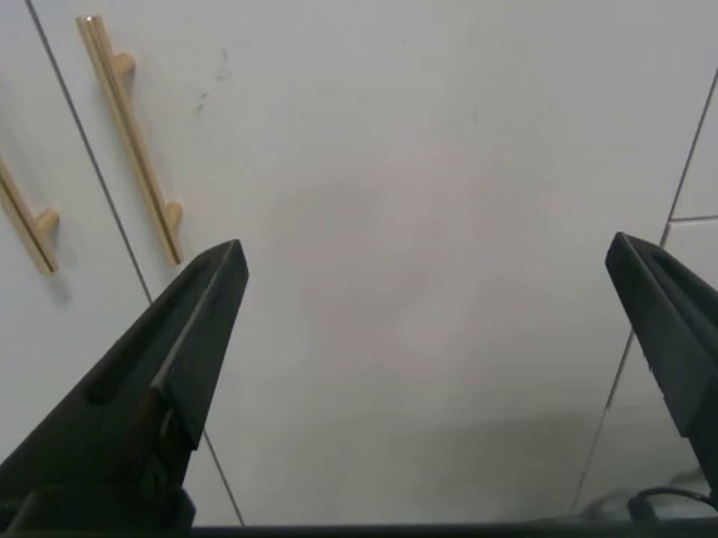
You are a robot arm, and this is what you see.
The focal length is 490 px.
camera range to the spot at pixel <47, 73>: 27.6cm
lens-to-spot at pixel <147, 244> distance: 34.6cm
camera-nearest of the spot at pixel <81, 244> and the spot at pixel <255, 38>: The spot at pixel <255, 38>
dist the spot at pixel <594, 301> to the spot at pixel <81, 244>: 39.2cm
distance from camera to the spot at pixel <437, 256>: 36.6cm
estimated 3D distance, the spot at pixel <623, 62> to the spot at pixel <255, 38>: 21.5cm
